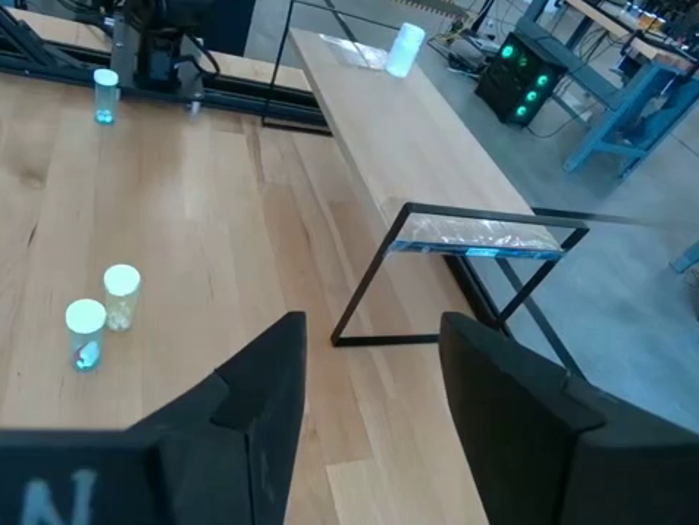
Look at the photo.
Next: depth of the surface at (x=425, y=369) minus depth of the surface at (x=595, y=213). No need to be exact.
Around -2.5 metres.
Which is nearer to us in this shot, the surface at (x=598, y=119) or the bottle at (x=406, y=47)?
The bottle at (x=406, y=47).
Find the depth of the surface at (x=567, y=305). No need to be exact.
Around 2.2 metres.
